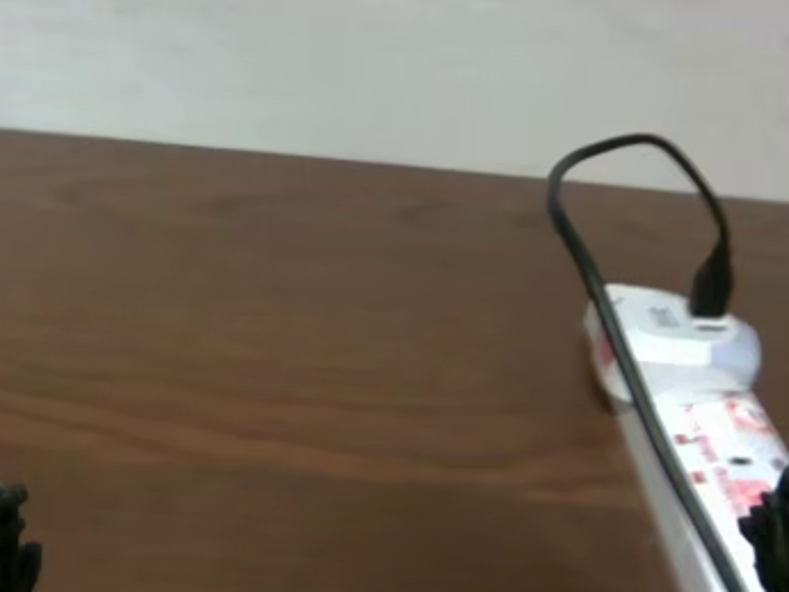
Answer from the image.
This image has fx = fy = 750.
Input: Which direction and how far sideways to align the fingertips with the white adapter?
Output: Right: 6.1 in.
Input: If the end effector travels 5 in straight along where it's pointed, does it stop short of the white adapter? Yes or no?
Output: Yes.
